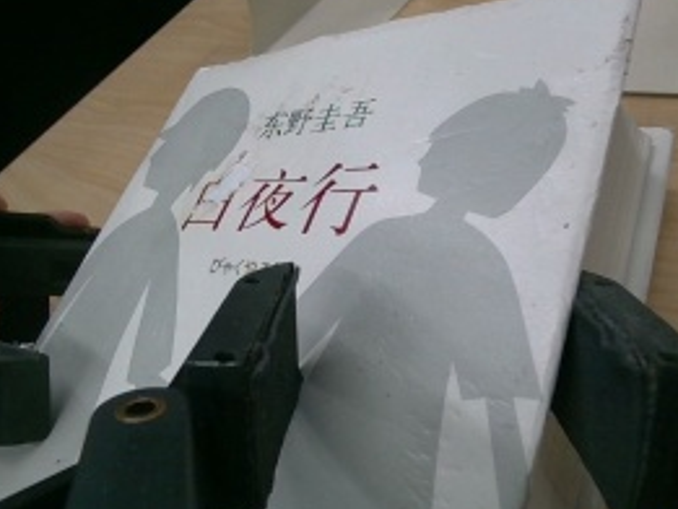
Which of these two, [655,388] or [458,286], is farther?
[458,286]

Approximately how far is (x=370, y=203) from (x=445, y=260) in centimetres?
3.4

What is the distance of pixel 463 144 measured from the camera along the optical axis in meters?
0.121

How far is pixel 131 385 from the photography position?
0.463 ft

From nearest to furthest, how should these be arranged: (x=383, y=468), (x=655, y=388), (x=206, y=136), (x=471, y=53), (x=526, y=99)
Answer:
(x=655, y=388)
(x=383, y=468)
(x=526, y=99)
(x=471, y=53)
(x=206, y=136)

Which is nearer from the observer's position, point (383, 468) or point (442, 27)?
point (383, 468)

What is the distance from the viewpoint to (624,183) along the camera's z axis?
0.392 feet

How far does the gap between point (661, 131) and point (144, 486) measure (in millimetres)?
156

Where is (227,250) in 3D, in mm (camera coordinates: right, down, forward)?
(-30, -1, 158)

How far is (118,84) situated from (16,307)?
0.337 m

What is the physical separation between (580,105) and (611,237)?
0.028 meters

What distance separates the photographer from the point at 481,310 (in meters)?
0.091

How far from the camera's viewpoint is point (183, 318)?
148 mm

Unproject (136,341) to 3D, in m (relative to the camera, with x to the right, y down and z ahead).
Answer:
(-0.054, 0.024, 0.156)

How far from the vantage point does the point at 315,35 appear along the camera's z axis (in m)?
0.356

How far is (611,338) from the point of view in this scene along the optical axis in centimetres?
7.3

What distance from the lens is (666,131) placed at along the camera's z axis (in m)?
0.151

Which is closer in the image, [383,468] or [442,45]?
[383,468]

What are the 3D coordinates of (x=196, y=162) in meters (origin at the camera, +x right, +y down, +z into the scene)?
(-0.048, -0.031, 0.195)

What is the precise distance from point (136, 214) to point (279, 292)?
0.122 m

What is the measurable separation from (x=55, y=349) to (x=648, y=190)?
0.571ft

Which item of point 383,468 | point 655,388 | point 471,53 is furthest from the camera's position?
point 471,53

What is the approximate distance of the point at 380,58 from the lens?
0.169m
